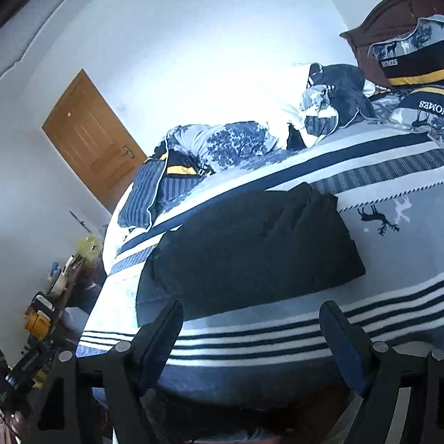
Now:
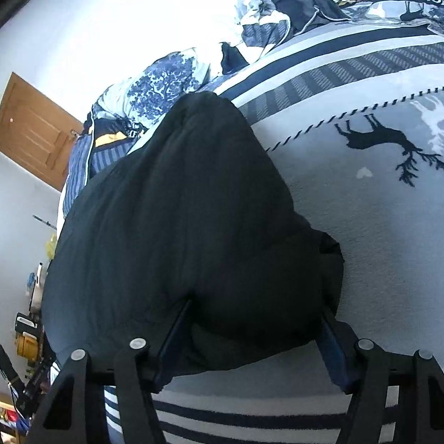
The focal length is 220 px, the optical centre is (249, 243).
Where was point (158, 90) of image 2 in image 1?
[234, 146]
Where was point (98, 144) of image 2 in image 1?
[170, 171]
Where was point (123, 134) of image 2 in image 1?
[194, 170]
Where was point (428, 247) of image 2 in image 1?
[385, 255]
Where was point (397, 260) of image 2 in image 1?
[373, 258]
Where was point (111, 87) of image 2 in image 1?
[190, 127]
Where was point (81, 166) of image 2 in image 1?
[152, 184]
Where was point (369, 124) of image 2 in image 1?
[372, 210]
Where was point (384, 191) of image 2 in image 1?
[372, 237]
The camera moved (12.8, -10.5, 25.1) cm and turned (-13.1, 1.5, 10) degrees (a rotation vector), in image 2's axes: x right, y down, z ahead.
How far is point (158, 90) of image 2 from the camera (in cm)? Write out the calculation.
Same point in image 1: (234, 146)
Lens distortion: too large to triangulate
Depth ≈ 57.6 cm
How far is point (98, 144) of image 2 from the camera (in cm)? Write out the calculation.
Same point in image 1: (170, 171)
Lens distortion: too large to triangulate
Depth ≈ 71.4 cm
